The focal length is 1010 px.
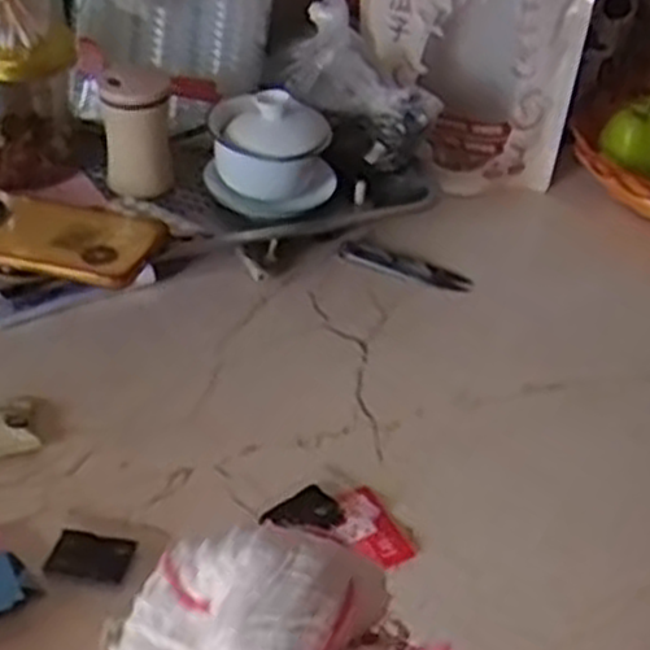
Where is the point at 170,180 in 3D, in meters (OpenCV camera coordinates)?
(-0.116, -0.108, 0.763)

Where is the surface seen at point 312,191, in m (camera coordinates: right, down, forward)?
(-0.010, -0.101, 0.767)

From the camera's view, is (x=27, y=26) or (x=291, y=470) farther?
(x=27, y=26)

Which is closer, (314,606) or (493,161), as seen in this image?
(314,606)

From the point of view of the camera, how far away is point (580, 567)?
0.556m

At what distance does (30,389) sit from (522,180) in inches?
18.41

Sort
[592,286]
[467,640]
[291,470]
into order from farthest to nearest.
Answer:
1. [592,286]
2. [291,470]
3. [467,640]

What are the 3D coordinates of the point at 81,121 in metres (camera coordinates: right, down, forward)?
(-0.189, -0.158, 0.788)

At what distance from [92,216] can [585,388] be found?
0.349m

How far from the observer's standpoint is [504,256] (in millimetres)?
809

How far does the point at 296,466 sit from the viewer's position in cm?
61.5

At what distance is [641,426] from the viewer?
0.648 m

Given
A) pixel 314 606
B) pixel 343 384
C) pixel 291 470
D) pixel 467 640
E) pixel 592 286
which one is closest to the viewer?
pixel 314 606

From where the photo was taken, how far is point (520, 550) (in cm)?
55.8

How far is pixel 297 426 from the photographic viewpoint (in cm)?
64.4

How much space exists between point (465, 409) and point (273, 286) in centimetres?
18.5

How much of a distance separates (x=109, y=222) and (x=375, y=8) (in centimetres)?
30.3

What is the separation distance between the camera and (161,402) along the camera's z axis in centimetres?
64.8

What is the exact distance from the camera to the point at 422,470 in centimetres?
60.8

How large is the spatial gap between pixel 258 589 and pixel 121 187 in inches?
23.60

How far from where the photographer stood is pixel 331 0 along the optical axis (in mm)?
811

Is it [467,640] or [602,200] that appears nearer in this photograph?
[467,640]

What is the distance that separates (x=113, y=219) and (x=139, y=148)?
3.20 inches
